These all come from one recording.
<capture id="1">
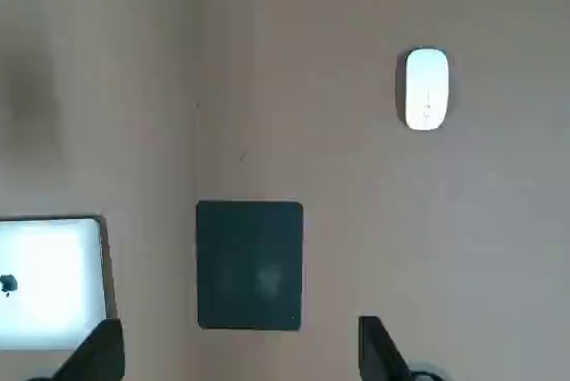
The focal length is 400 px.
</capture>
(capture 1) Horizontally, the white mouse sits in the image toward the right.
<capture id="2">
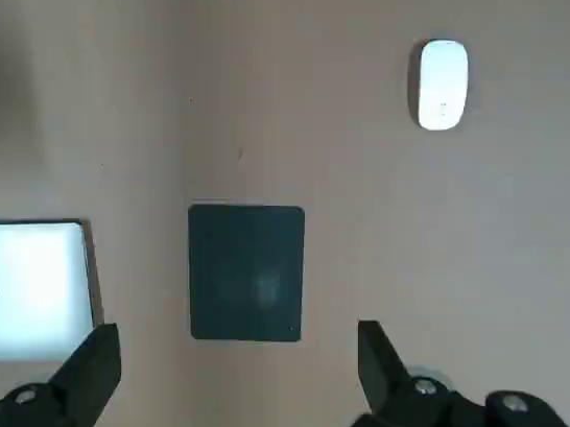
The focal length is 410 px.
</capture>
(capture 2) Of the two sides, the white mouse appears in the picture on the right.
